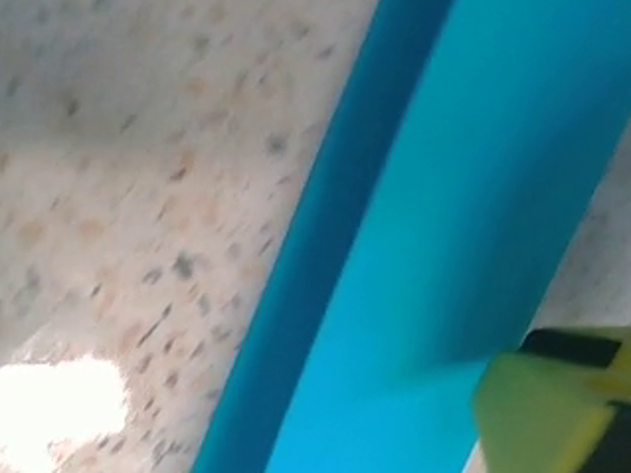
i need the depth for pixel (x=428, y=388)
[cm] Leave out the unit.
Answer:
19.0
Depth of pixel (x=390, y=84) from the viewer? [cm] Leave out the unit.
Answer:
14.9
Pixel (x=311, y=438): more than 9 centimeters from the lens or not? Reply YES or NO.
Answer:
YES
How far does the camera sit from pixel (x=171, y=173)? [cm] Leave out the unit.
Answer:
12.3
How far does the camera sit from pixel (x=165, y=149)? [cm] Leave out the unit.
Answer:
12.1
